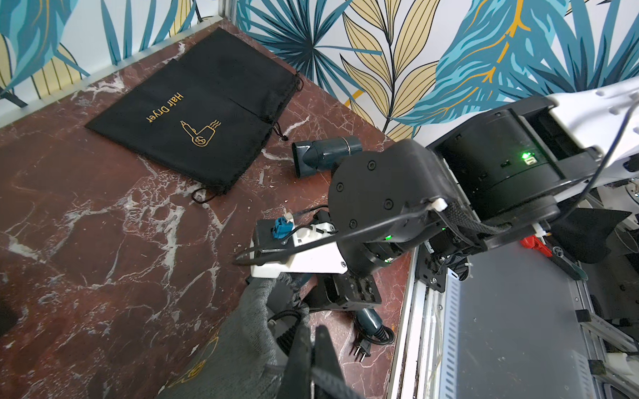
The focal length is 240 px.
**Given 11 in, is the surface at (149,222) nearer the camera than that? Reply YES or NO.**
NO.

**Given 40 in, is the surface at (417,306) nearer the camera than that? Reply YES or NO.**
YES.

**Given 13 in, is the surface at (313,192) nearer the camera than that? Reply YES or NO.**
NO.

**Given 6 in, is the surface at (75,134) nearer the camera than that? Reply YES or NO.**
NO.

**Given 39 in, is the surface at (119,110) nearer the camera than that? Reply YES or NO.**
YES.

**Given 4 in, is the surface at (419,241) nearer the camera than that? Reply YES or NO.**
NO.

